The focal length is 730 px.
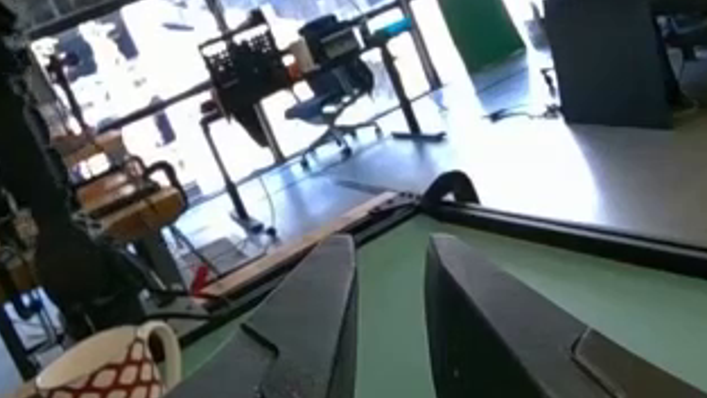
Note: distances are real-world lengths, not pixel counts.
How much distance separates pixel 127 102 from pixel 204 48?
658 mm

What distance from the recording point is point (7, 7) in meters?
0.698

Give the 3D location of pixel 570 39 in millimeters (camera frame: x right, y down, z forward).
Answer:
(950, -702, 3194)

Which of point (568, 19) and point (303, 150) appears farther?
point (303, 150)

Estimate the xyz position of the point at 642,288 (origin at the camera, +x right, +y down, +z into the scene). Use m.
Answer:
(0.214, 0.065, 0.552)

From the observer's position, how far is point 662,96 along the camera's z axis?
9.255 feet

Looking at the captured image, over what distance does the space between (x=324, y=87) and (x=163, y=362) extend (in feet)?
10.234

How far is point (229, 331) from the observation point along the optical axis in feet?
2.500

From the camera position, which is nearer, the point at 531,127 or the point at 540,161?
the point at 540,161

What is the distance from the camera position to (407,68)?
12.826 feet

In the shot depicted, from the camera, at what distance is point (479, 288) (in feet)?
0.286

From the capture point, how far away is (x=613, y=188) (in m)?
2.558

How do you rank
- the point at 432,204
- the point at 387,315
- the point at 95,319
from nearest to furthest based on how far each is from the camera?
the point at 387,315 < the point at 95,319 < the point at 432,204

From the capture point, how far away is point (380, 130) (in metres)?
4.146

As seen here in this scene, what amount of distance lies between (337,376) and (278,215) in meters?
3.541

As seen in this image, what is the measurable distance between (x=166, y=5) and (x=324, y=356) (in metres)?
4.032

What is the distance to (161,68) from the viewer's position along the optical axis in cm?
386.2

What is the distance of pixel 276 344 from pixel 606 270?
22.39 inches

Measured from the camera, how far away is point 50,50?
12.187 ft

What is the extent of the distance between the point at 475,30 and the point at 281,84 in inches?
38.54

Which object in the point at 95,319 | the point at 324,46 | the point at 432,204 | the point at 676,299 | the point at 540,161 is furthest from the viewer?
the point at 324,46

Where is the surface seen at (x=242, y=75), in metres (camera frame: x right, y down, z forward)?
(-0.532, -0.593, 3.473)

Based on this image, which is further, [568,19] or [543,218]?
[568,19]
